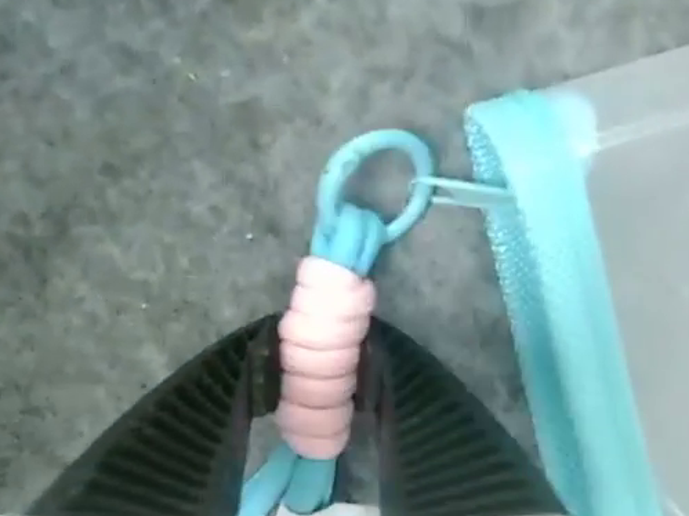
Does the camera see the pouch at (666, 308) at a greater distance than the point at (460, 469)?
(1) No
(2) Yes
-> 2
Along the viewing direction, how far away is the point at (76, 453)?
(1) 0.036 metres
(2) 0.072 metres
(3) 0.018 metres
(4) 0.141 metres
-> 4
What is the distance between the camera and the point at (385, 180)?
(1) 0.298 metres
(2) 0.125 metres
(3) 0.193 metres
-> 2
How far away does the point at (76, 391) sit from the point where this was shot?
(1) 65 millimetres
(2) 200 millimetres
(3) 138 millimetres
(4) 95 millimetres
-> 3
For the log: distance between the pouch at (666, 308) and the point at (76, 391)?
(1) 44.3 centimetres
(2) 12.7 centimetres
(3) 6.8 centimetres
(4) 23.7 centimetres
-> 2
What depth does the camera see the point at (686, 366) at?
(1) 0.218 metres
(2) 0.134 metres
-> 2
